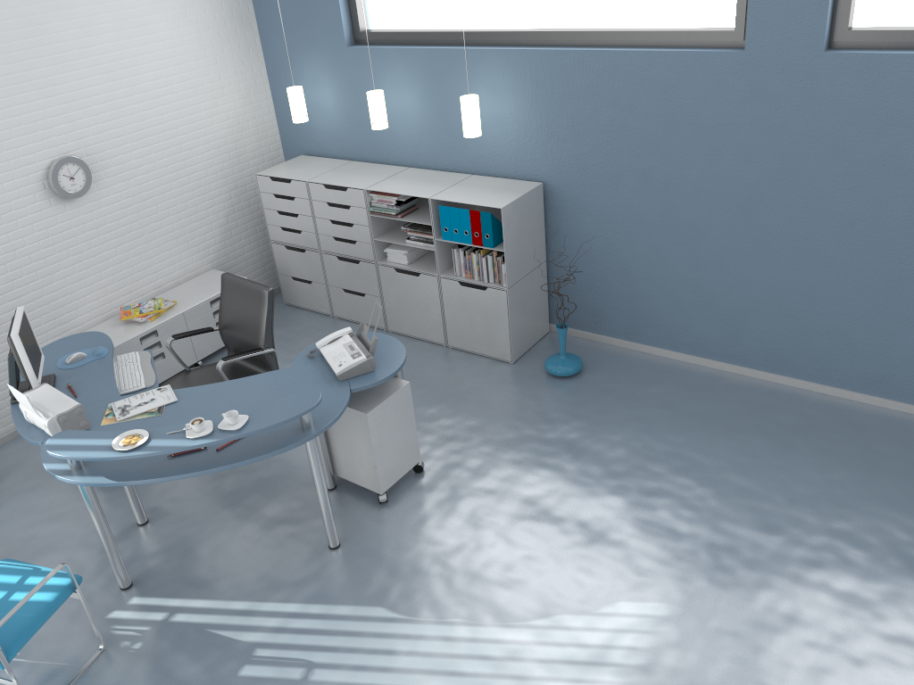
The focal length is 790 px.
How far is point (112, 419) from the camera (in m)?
4.019
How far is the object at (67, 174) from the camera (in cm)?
525.4
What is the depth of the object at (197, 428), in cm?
353.1
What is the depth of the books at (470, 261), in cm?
546.6
